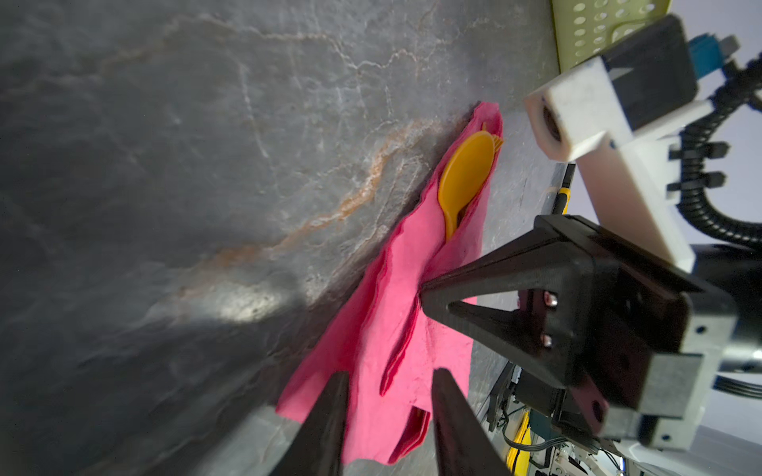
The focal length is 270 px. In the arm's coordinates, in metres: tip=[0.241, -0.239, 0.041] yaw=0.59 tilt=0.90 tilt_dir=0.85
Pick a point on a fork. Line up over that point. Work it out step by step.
Fork: pixel (498, 142)
Where the gripper would land: (333, 354)
Error right in the image ≈ 0.114 m
Error up in the image ≈ 0.082 m
Image right, in the arm's axes = (cos(yaw), sin(yaw)) = (cos(0.59), sin(0.59)) = (0.831, 0.556)
Image up, in the arm's axes = (-sin(yaw), cos(yaw)) = (-0.556, 0.831)
Move = error right × image right + error up × image up = 0.114 × (0.831, 0.556) + 0.082 × (-0.556, 0.831) = (0.049, 0.132) m
Goal = tip + move = (0.241, -0.239) + (0.049, 0.132) = (0.290, -0.107) m
Distance to move = √(0.049² + 0.132²) = 0.141 m
Lined up to begin with (within 0.02 m)? 0.141 ≥ 0.02, so no
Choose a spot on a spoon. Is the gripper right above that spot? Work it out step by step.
Spoon: pixel (465, 173)
Where the gripper would land: (333, 354)
Error right in the image ≈ 0.086 m
Error up in the image ≈ 0.066 m
Image right, in the arm's axes = (cos(yaw), sin(yaw)) = (cos(0.59), sin(0.59)) = (0.831, 0.556)
Image up, in the arm's axes = (-sin(yaw), cos(yaw)) = (-0.556, 0.831)
Move = error right × image right + error up × image up = 0.086 × (0.831, 0.556) + 0.066 × (-0.556, 0.831) = (0.035, 0.103) m
Goal = tip + move = (0.241, -0.239) + (0.035, 0.103) = (0.276, -0.136) m
Distance to move = √(0.035² + 0.103²) = 0.109 m
Lined up (within 0.02 m)? 0.109 ≥ 0.02, so no
